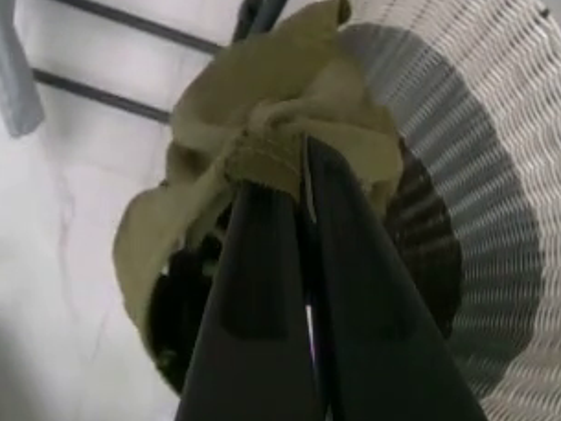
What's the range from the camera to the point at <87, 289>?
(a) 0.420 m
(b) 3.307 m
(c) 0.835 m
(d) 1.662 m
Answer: (c) 0.835 m
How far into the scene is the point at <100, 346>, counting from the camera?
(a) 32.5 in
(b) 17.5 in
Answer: (a) 32.5 in
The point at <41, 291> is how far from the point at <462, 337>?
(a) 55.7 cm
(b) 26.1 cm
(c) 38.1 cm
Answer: (a) 55.7 cm
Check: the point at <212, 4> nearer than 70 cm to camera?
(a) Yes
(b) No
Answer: (b) No
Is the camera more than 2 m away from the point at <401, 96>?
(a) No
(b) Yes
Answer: (a) No
